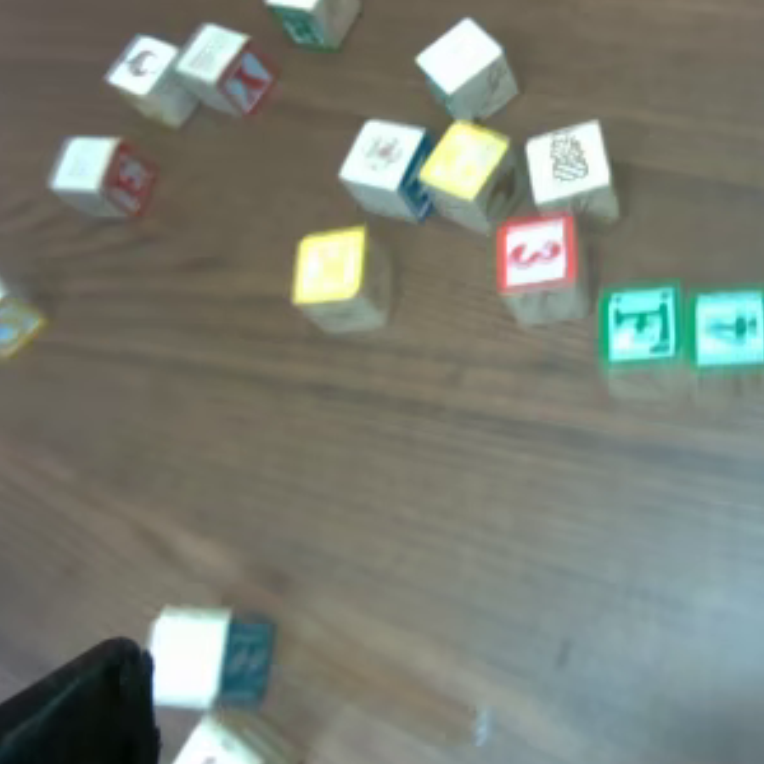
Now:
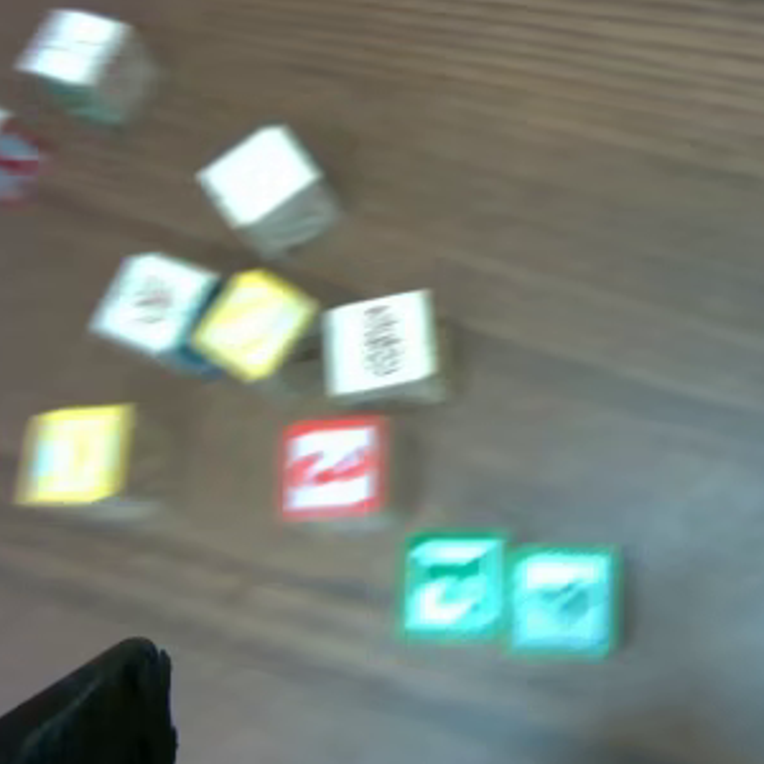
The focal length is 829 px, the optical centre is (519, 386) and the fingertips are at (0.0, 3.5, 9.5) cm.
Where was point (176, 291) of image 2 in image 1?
[401, 142]
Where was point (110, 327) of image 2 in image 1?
[352, 175]
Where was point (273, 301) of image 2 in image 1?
[480, 141]
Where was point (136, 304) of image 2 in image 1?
[371, 155]
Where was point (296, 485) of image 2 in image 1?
[510, 268]
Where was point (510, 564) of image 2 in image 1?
[687, 301]
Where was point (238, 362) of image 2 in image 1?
[454, 190]
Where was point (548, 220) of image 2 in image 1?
[690, 78]
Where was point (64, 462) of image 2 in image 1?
[319, 272]
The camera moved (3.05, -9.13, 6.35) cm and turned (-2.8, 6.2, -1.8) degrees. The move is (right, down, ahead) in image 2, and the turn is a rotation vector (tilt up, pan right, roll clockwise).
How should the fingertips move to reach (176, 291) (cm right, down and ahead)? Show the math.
In image 1: (401, 142)
Lens distortion: small
With the camera's turn undone = (401, 142) rotated by (2.8, -6.2, 1.8) degrees = (314, 86)
Disparity in y = 86 - 291 = -205 px
Pixels from centre = 86 - 386 = -300 px
Depth = (focal length · move down - pixels from centre · move ahead) / disparity = (829 · (-9.13) - (-300) · 6.35) / (-205) = (-7568.77 - (-1905)) / (-205) = -5663.77 / (-205) = 27.6 cm
Right of the camera = (x - centre x) · depth / focal length = (176 - 519) · 27.6 / 829 = -11.4 cm
Down from the camera = (y - centre y) · depth / focal length = (291 - 386) · 27.6 / 829 = -3.2 cm
Offset = (right, down, depth) - fingertips = (-11.4, -3.2, 27.6) - (0.0, 3.5, 9.5) = (-11.4, -6.7, 18.1) cm
If I closed now, would that point be between the fingertips? no
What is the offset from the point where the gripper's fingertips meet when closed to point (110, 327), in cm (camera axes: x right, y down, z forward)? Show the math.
In image 1: (352, 175)
Lens distortion: small
With the camera's turn undone = (352, 175) rotated by (2.8, -6.2, 1.8) degrees = (261, 118)
Disparity in y = 118 - 327 = -209 px
Pixels from centre = 118 - 386 = -268 px
Depth = (focal length · move down - pixels from centre · move ahead) / disparity = (829 · (-9.13) - (-268) · 6.35) / (-209) = (-7568.77 - (-1701.8)) / (-209) = -5866.97 / (-209) = 28.1 cm
Right of the camera = (x - centre x) · depth / focal length = (110 - 519) · 28.1 / 829 = -13.9 cm
Down from the camera = (y - centre y) · depth / focal length = (327 - 386) · 28.1 / 829 = -2.0 cm
Offset = (right, down, depth) - fingertips = (-13.9, -2.0, 28.1) - (0.0, 3.5, 9.5) = (-13.9, -5.5, 18.6) cm
If I closed now, would that point be between the fingertips? no
